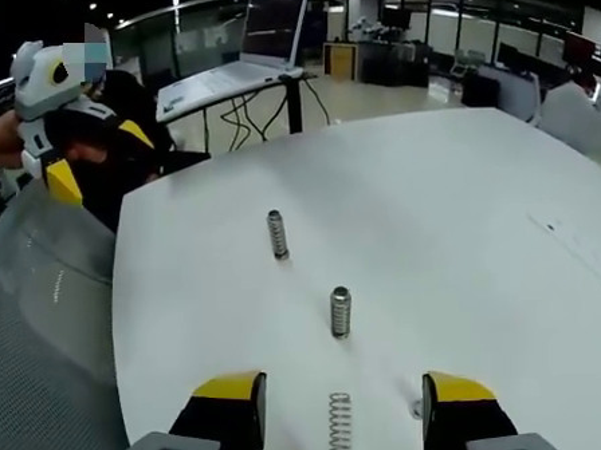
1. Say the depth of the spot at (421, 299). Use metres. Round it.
Estimated at 0.25 metres.
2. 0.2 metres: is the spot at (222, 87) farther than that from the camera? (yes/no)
Yes.
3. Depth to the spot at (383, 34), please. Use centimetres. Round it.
It's 426 centimetres away.
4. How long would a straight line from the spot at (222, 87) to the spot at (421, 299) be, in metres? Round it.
I get 0.46 metres.
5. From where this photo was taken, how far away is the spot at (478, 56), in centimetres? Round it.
It's about 391 centimetres away.
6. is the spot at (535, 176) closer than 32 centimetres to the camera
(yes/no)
No.
